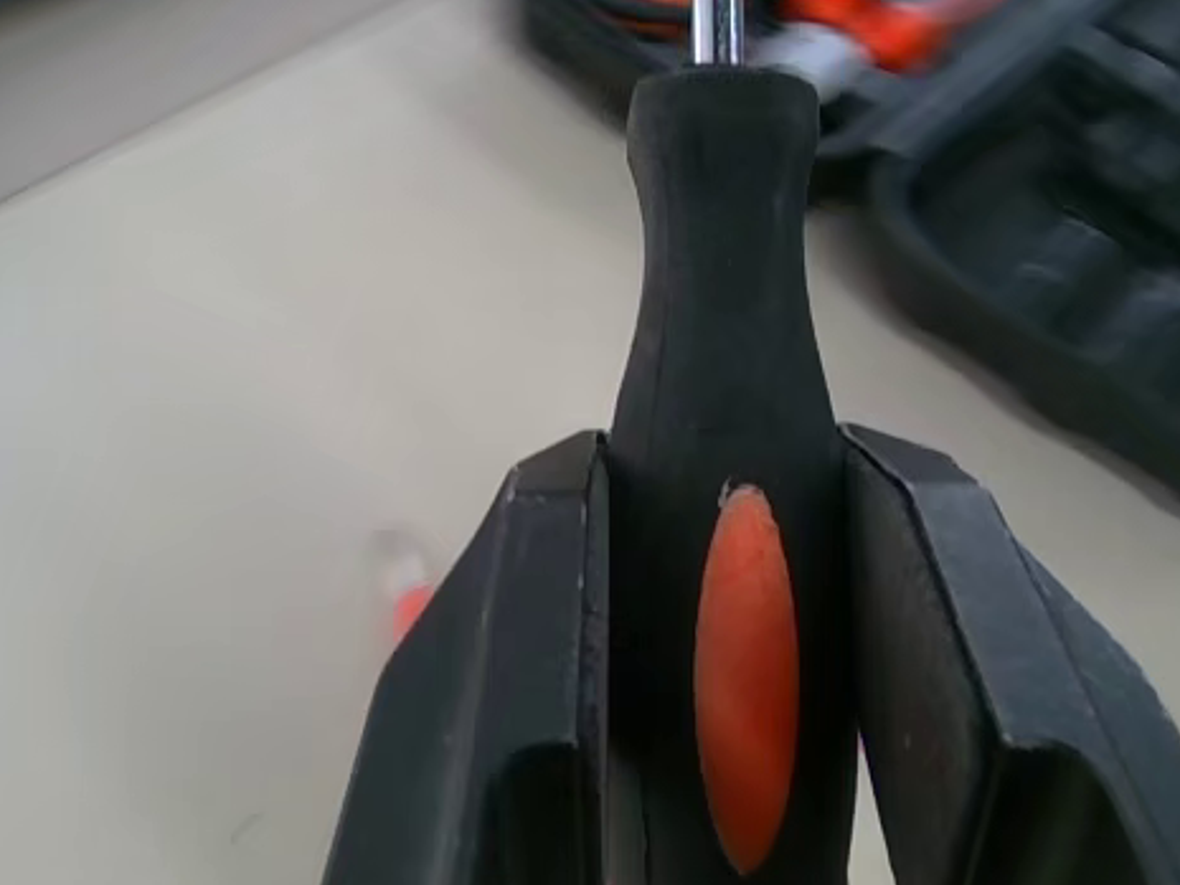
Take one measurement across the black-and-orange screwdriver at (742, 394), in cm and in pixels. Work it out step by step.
True size ~ 1.8 cm
Endpoints: (620, 394), (826, 394)
Size in pixels = 826 - 620 = 206 px
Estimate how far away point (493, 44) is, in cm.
30.5
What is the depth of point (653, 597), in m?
0.081
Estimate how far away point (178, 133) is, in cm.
28.4
